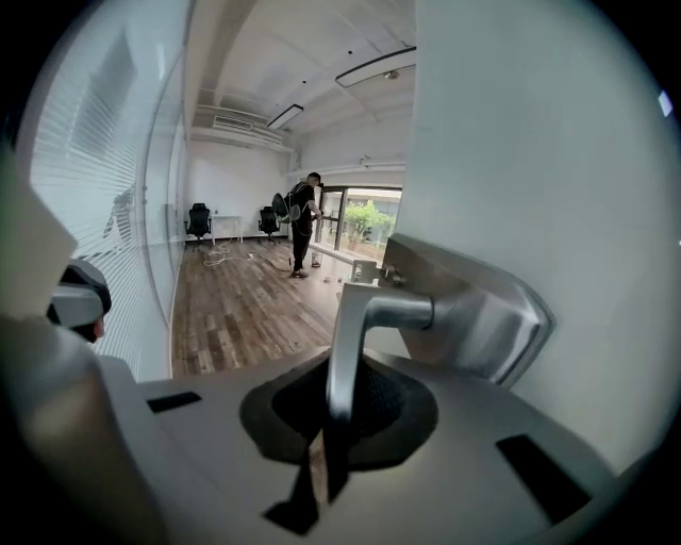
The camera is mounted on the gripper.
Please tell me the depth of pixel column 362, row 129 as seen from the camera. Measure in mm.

2767 millimetres

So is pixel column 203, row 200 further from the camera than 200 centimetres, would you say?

Yes

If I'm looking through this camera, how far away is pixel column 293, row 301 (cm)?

190.1 centimetres

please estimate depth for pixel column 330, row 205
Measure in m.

4.410 metres

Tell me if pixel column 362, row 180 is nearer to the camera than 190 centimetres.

No

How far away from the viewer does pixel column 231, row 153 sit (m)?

3.384 metres

